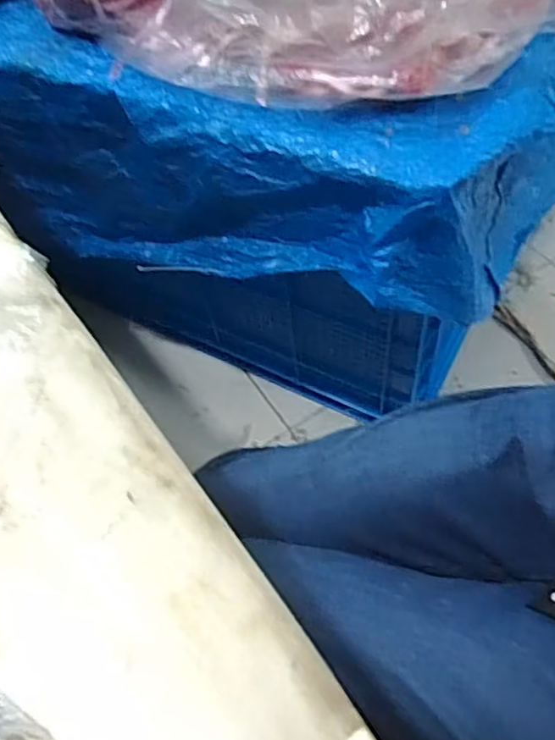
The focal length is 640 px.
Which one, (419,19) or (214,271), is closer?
(419,19)

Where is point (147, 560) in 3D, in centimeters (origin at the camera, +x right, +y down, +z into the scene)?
(-5.1, 7.5, 25.5)

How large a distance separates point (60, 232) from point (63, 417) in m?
0.764

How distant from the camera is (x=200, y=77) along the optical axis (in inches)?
25.91

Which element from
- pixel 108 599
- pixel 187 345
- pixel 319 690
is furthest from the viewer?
pixel 187 345

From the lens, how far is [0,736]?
0.220 metres

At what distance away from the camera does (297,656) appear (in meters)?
0.233

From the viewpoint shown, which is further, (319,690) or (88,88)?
(88,88)

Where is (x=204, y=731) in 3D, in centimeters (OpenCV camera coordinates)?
(-2.5, 12.3, 22.5)

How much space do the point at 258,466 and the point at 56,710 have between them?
0.926 feet

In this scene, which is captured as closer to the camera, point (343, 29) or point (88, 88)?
point (343, 29)

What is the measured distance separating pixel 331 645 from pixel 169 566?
17.3 cm

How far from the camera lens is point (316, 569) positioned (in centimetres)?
41.5

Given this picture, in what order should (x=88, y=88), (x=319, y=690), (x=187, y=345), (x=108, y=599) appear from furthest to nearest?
(x=187, y=345), (x=88, y=88), (x=108, y=599), (x=319, y=690)

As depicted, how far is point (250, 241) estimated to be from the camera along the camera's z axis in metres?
0.781

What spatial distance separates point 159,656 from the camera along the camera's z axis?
239 millimetres

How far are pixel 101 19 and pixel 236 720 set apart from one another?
29.88 inches

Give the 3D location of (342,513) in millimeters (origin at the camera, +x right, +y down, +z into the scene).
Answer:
(46, 100, 452)

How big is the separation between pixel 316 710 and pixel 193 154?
2.011 ft

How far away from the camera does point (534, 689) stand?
13.35 inches

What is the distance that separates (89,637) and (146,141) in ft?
2.029

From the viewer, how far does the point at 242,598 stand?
242mm

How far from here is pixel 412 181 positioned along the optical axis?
61.1cm
